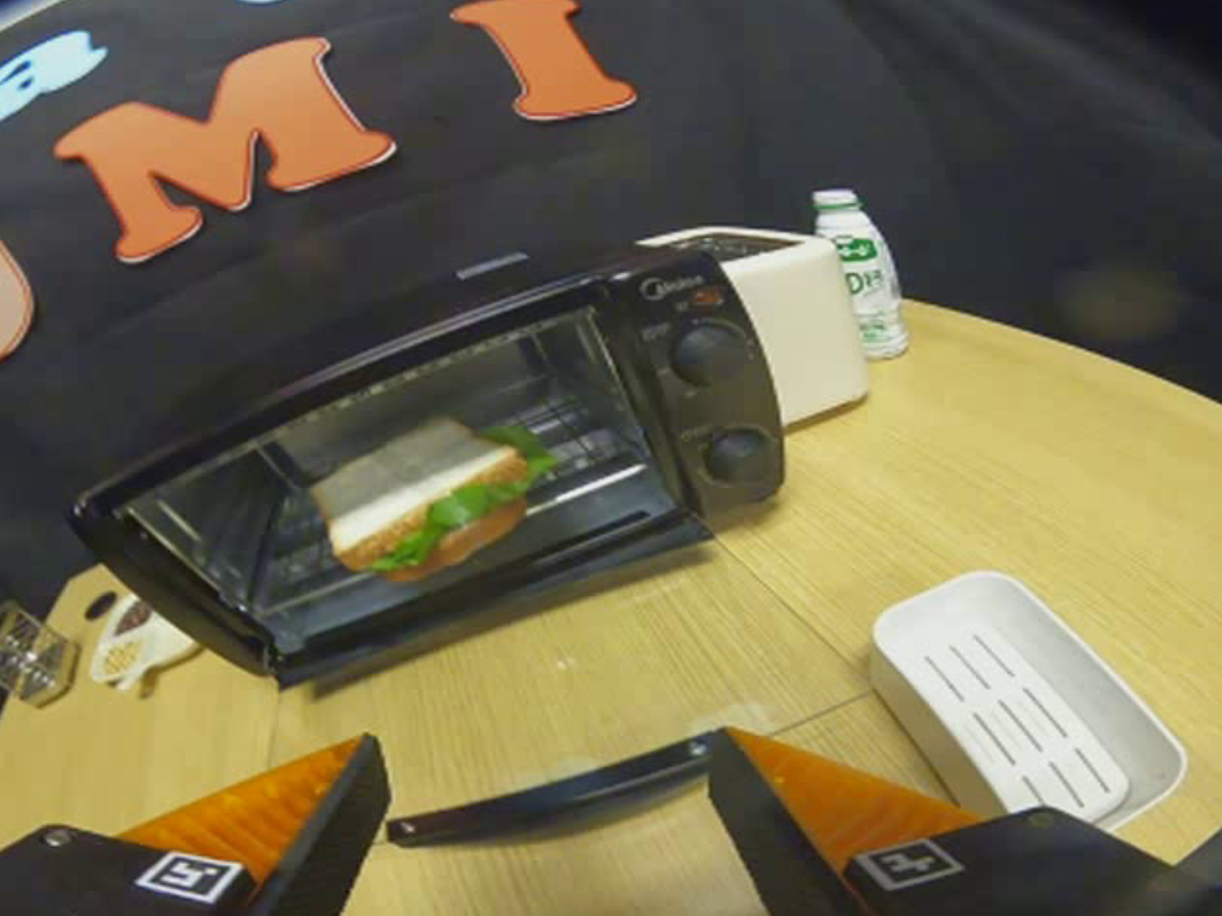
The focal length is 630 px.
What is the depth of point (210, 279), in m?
0.615
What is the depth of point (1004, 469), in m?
0.314
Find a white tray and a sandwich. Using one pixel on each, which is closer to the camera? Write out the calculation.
White tray: at (1031, 723), depth ≈ 18.6 cm
Sandwich: at (419, 500), depth ≈ 32.9 cm
Comparison: 18.6 < 32.9
Closer: white tray
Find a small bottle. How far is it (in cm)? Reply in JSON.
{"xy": [849, 229], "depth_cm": 41.4}
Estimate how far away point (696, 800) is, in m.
0.235
